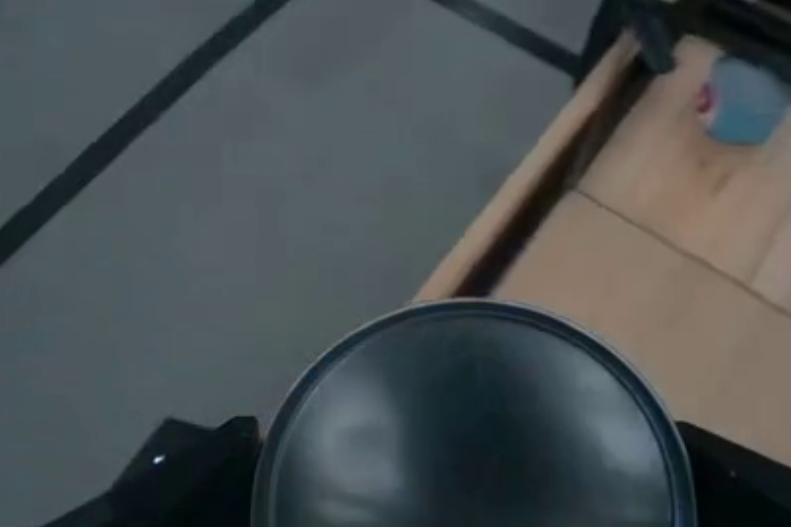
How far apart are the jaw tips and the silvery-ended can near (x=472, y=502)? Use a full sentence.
The distance separating the silvery-ended can near (x=472, y=502) from the fingertips is 0.019 m.
